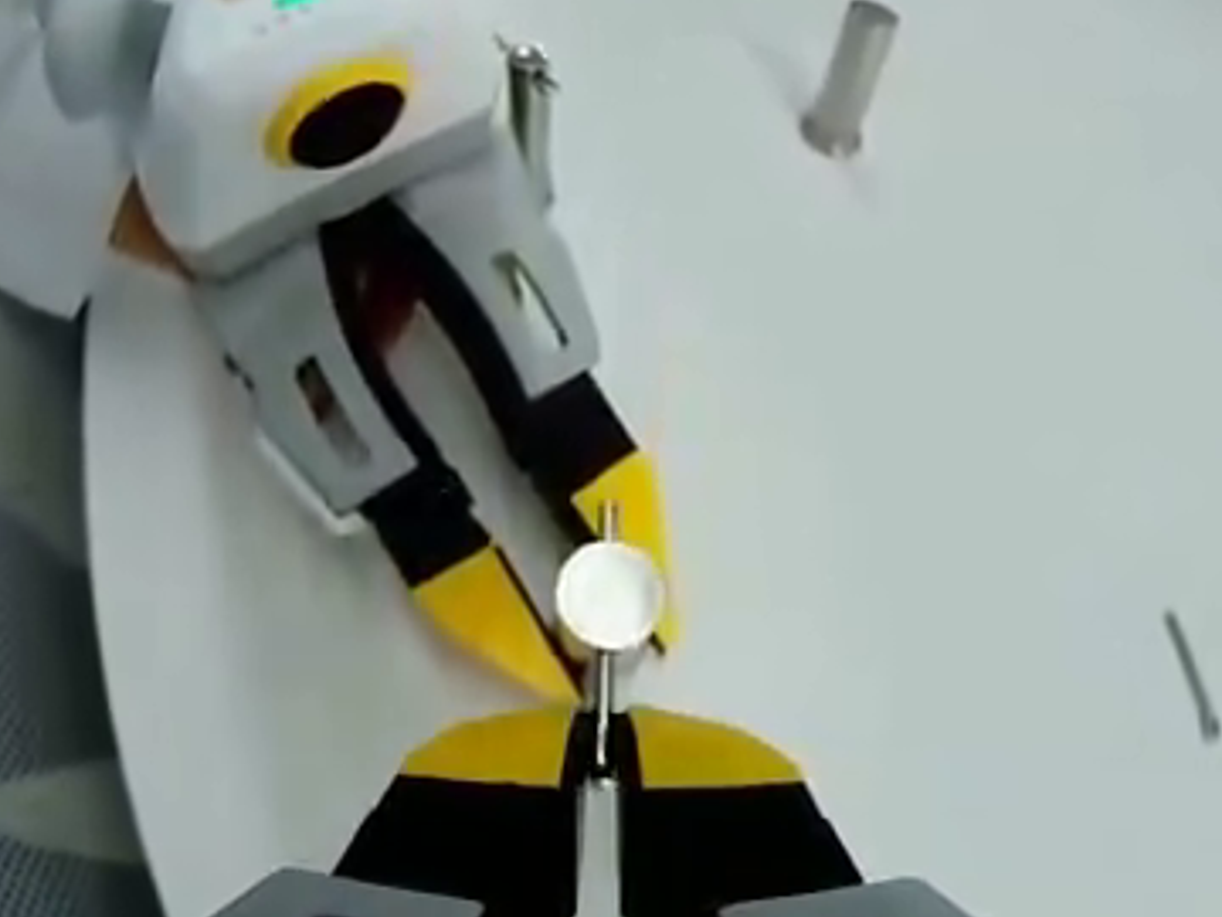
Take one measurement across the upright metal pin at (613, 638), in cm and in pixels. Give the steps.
Actual size ~ 1.5 cm
Edges: (568, 638), (653, 638)
Size in the image = 653 - 568 = 85 px
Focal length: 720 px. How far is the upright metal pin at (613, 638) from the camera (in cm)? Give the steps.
Distance from the camera = focal length * actual size / size in the image = 720 * 1.5 / 85 = 12.7 cm
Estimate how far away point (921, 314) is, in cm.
23.1
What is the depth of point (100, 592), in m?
0.18
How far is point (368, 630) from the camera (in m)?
0.18
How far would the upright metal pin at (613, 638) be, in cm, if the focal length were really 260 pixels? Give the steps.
Distance from the camera = focal length * actual size / size in the image = 260 * 1.5 / 85 = 4.6 cm
